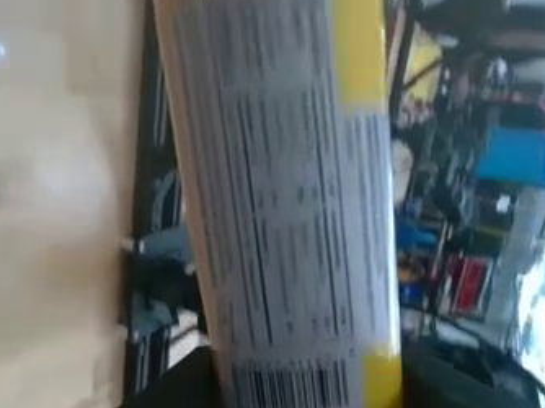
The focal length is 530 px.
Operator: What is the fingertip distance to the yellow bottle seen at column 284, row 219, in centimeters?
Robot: 4.1 cm
